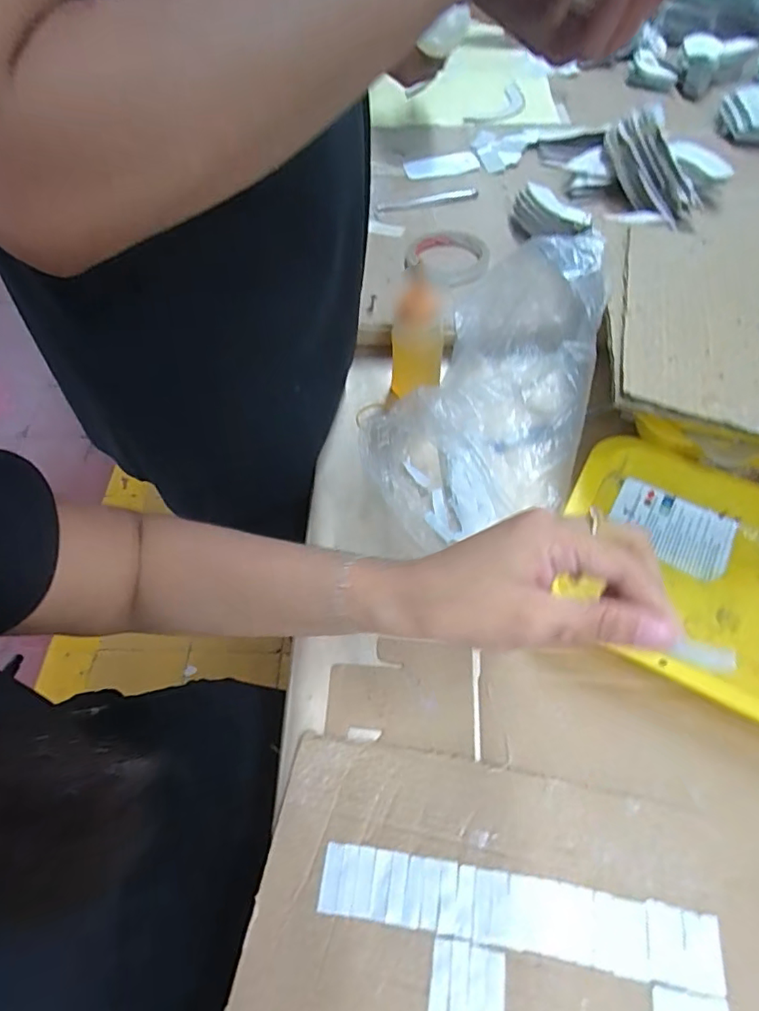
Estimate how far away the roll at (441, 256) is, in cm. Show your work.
Endpoints: (404, 260), (489, 260)
True span ≈ 10.0 cm
Span in the image = 489 - 404 = 85 px
Focal length ≈ 540 px
Depth = focal length · true span / span in the image = 540 · 10.0 / 85 = 63.5 cm
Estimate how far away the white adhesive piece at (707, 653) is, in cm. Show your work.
Endpoints: (671, 648), (736, 666)
True span ≈ 2.8 cm
Span in the image = √((736 - 671)² + (666 - 648)²) = 67 px
Depth = focal length · true span / span in the image = 540 · 2.8 / 67 = 22.6 cm
